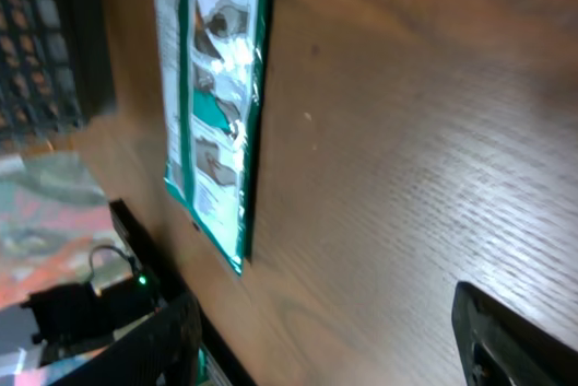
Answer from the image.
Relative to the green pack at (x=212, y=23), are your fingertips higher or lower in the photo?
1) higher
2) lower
2

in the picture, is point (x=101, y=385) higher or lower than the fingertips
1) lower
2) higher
1

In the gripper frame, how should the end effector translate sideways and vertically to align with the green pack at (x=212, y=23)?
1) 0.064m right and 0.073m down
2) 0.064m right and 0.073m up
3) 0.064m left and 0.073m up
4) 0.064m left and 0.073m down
3

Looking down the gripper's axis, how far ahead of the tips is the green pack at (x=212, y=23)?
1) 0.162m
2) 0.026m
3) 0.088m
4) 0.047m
1

